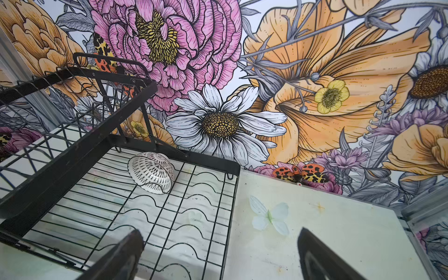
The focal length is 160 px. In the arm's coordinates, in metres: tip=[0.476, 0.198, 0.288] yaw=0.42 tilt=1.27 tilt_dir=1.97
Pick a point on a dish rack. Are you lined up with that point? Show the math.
Dish rack: pixel (208, 159)
Spot straight below the gripper: below the picture
Gap right in the picture ≈ -0.013 m
Gap up in the picture ≈ 0.263 m
Picture right, in the arm's axes = (cos(yaw), sin(yaw)) = (cos(0.42), sin(0.42)) = (0.913, 0.408)
Picture up, in the arm's axes = (-sin(yaw), cos(yaw)) = (-0.408, 0.913)
Move = gap right · picture right + gap up · picture up = -0.013 · (0.913, 0.408) + 0.263 · (-0.408, 0.913) = (-0.119, 0.235) m
Target = tip + move = (0.476, 0.198) + (-0.119, 0.235) = (0.357, 0.433) m
Distance to move = √((-0.119)² + 0.235²) = 0.263 m
Lined up (within 0.02 m)? 0.263 ≥ 0.02, so no
